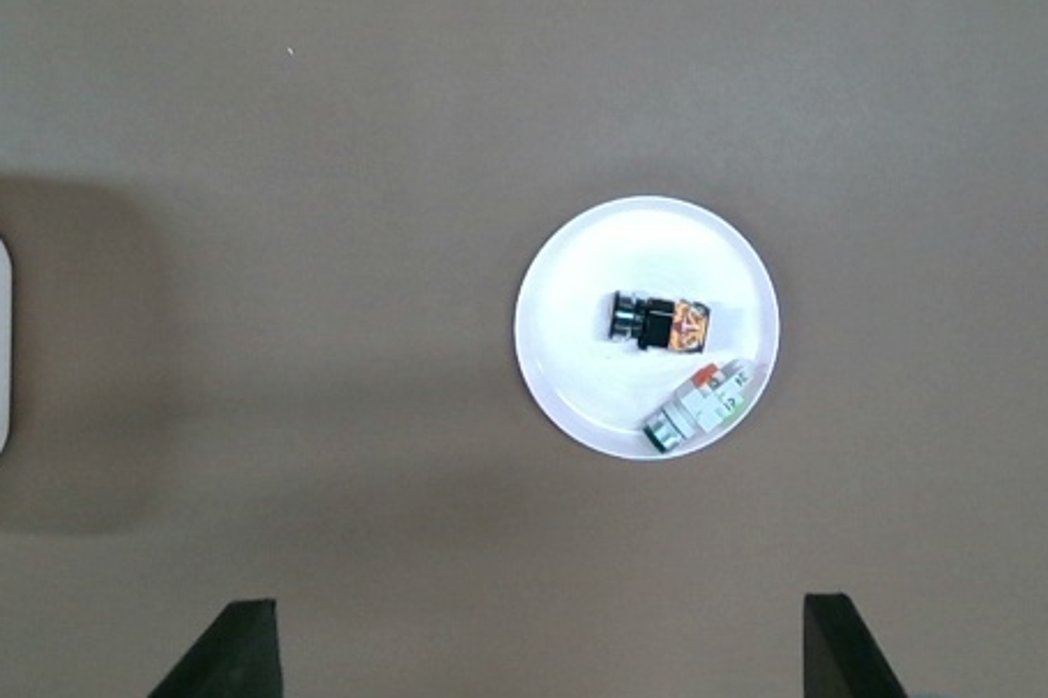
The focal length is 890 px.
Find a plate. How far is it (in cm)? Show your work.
Location: (636, 245)
Endpoints: (518, 296), (775, 360)
Span in pixels = √((775 − 518)² + (360 − 296)²) = 265 px
True span ≈ 18.6 cm
Distance = focal length × true span ÷ span in pixels = 890 × 18.6 ÷ 265 = 62.5 cm
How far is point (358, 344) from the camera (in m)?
0.640
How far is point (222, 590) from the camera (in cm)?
65.1
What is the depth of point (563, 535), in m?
0.650
